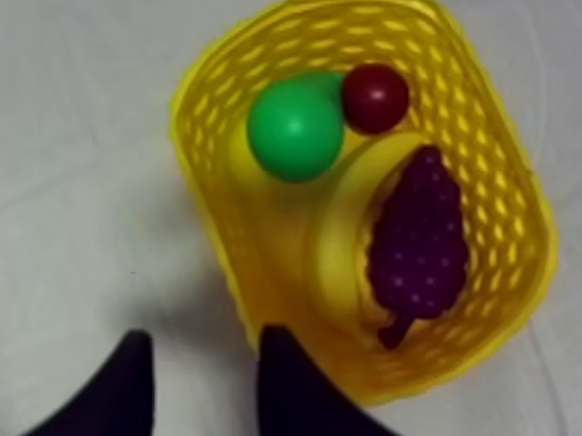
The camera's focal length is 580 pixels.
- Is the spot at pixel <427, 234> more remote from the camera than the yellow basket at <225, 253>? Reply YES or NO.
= YES
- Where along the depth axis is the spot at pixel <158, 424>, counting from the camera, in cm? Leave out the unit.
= 37.7
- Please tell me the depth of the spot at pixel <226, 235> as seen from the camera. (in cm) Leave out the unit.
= 30.5
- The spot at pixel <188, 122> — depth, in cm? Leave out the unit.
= 31.1
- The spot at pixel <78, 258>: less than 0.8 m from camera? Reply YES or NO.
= YES
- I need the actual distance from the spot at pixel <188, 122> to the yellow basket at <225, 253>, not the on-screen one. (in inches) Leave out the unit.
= 3.0
